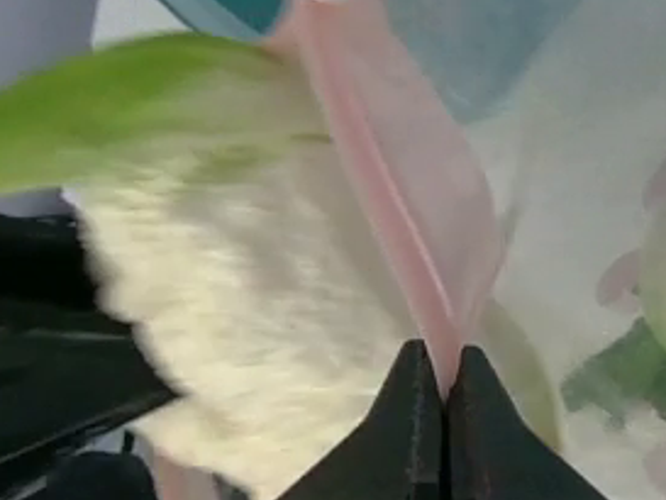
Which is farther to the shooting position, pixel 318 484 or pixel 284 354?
pixel 284 354

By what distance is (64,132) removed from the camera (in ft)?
0.58

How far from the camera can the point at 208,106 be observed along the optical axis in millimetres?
178

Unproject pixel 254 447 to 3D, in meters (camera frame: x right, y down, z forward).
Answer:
(-0.015, 0.039, 0.194)

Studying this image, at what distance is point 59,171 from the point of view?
17.7 cm

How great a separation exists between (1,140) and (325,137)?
0.189 feet

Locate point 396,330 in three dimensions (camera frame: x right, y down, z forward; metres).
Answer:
(0.011, 0.014, 0.167)

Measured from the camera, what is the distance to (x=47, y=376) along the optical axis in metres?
0.20

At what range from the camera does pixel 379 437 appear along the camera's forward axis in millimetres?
104

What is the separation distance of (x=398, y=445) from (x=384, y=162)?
70 millimetres

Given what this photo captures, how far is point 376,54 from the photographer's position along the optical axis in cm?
16.9

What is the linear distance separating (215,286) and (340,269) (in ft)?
0.08

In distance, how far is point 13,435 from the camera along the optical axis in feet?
0.67

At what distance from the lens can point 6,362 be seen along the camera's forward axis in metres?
0.19

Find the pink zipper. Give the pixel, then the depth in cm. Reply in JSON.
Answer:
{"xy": [386, 123], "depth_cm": 16.6}

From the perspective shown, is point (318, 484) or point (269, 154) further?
point (269, 154)

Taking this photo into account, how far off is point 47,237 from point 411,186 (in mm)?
87
